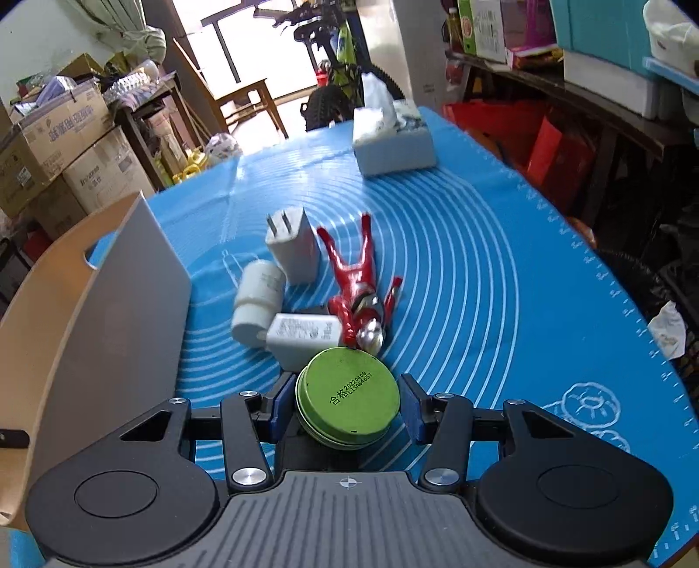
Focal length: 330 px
The camera is separated from the round green metal tin at (347,396) by 123 millimeters.
In this image, the depth of the bin wall at (131,297) is roughly 195 millimeters.
Going straight from the white wall charger at (291,249) to the bin wall at (131,297) covers 127 millimeters.
